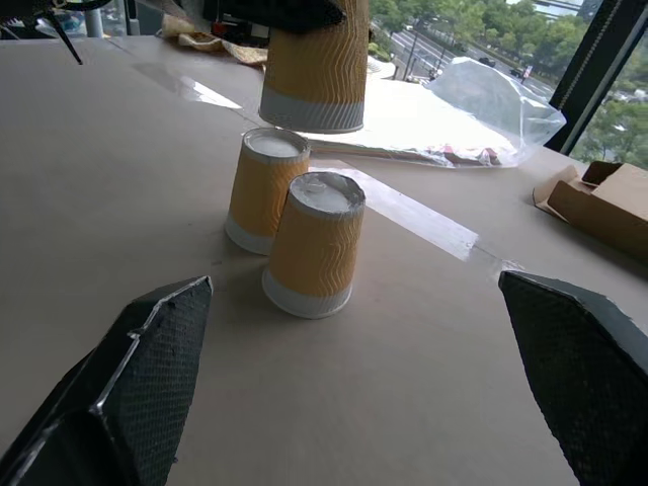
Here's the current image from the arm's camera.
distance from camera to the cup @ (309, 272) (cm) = 26
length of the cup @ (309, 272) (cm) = 10
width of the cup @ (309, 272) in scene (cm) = 5
